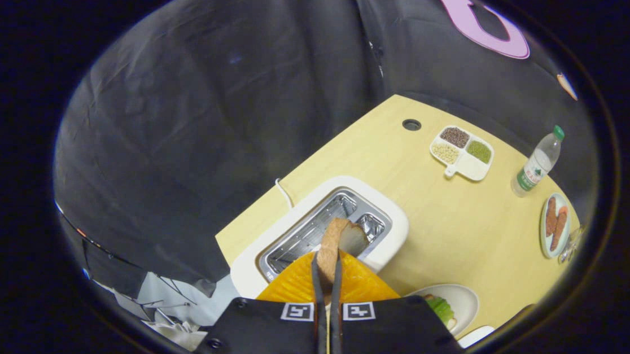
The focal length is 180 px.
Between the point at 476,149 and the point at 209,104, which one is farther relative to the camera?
the point at 209,104

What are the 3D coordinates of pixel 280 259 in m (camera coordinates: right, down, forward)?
(-0.041, 0.107, 0.189)

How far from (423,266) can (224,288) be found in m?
1.36

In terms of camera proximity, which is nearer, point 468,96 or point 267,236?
point 267,236

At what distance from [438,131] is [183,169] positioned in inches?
32.26

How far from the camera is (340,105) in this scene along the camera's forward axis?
0.69 meters

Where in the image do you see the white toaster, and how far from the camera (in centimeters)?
(384, 209), 17.0 centimeters

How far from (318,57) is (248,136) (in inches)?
15.96

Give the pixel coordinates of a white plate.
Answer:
[462,300]

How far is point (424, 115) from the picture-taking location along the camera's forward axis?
474 millimetres

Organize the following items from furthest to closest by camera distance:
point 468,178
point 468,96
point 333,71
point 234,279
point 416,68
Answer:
point 333,71 → point 416,68 → point 468,96 → point 468,178 → point 234,279

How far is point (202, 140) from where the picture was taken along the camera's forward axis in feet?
1.72

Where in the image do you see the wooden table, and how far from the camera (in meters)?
[443, 226], 0.271 meters

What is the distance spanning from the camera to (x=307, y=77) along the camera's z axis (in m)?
0.57

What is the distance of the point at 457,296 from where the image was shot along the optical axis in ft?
0.54

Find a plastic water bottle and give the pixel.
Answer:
[537, 167]

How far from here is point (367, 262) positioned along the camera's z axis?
0.459ft

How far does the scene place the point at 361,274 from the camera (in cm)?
9.6

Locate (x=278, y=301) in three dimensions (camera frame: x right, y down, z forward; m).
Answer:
(-0.020, 0.070, 0.070)

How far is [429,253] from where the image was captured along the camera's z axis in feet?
0.83

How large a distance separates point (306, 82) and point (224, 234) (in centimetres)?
60.9
